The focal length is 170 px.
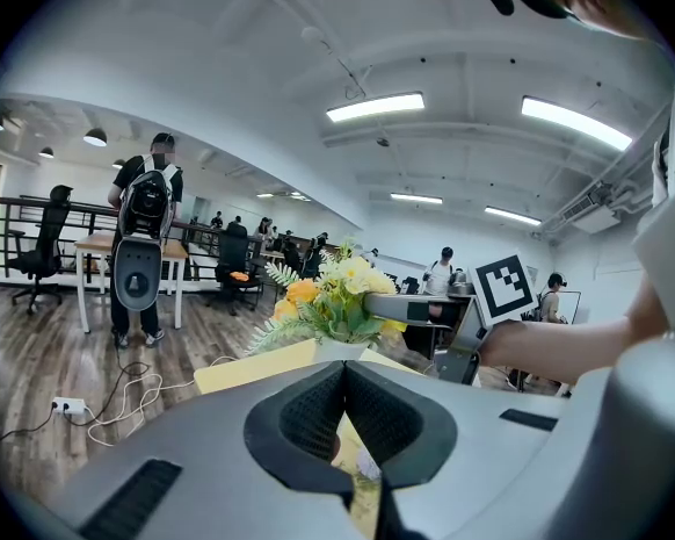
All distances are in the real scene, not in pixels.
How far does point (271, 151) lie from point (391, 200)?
4.111 meters

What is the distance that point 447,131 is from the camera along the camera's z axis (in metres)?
2.334

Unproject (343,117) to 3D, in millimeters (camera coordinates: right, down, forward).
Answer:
(70, -2085, 1985)

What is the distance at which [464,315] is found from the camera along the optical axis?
157mm

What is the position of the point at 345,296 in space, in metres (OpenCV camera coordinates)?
(0.009, 0.034, 0.219)

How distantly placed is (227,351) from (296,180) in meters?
3.437

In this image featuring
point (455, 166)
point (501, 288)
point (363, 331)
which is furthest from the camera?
point (455, 166)

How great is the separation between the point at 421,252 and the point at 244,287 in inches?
193.77

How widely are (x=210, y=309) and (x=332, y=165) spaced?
4.219 metres

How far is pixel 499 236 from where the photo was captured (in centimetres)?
397.3

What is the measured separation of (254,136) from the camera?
2.522 m

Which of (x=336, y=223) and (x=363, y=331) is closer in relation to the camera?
(x=363, y=331)

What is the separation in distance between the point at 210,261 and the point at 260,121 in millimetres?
2721

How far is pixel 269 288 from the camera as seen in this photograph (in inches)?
150.47

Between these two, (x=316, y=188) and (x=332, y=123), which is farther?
(x=316, y=188)

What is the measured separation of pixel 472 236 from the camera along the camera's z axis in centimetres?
439.3

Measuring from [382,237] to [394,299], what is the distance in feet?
19.689

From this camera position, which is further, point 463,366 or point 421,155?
point 421,155

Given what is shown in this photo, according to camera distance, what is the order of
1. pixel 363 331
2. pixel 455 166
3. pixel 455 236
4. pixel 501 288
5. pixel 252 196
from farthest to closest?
pixel 252 196
pixel 455 236
pixel 455 166
pixel 363 331
pixel 501 288

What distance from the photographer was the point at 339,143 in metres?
3.522

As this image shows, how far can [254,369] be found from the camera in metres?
0.439

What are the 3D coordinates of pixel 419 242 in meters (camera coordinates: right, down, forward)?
(2.578, -0.895, 5.219)

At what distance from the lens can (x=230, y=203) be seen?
5.356 m
